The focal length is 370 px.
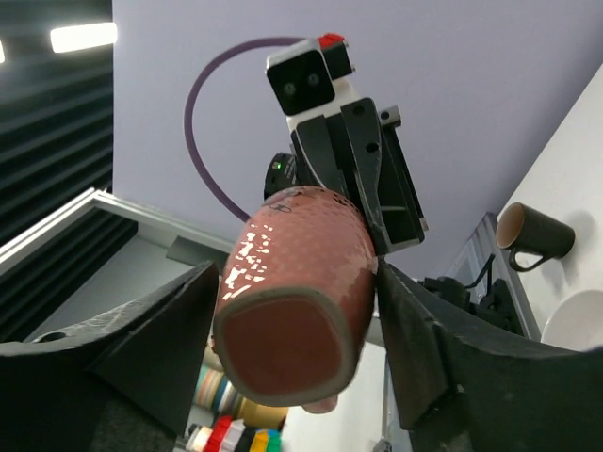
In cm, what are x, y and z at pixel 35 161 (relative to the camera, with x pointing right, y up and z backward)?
(-171.2, 39.3, -229.3)

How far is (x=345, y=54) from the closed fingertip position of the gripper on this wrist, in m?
0.179

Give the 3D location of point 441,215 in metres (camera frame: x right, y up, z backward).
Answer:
(0.288, 0.020, -0.805)

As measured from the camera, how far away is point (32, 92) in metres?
2.141

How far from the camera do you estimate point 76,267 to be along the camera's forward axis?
2.985 metres

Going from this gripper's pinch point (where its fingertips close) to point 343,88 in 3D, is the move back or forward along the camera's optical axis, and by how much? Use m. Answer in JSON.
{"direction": "forward", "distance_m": 0.124}

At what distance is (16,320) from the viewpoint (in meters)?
2.537

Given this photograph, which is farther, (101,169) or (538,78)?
(101,169)

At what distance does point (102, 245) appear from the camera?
318.4cm

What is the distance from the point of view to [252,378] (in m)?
0.118

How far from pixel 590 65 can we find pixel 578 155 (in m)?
0.177

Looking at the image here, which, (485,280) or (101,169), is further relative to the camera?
(101,169)

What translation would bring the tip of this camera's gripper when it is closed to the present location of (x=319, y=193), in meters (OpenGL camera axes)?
(0.011, 0.033, -0.027)

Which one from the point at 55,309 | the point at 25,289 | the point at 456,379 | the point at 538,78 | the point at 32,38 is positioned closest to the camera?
the point at 456,379

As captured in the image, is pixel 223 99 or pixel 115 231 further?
pixel 115 231

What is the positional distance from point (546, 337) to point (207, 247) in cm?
82.6

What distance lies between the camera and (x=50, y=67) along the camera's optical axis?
220.1 centimetres

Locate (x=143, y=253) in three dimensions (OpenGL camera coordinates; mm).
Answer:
(-1516, -270, -3387)

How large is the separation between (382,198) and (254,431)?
2.317 meters

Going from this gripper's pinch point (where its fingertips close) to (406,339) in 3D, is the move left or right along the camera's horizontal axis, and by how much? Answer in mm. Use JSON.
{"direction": "right", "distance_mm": 32}

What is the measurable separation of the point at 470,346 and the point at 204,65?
0.784 m

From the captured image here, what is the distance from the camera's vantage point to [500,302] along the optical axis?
0.595 meters

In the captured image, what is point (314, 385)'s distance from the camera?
0.388 feet

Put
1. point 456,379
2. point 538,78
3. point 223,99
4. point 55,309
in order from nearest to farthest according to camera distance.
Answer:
point 456,379, point 538,78, point 223,99, point 55,309

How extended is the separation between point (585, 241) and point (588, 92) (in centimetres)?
26.3

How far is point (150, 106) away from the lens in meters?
0.809

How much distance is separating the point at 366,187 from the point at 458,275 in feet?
2.300
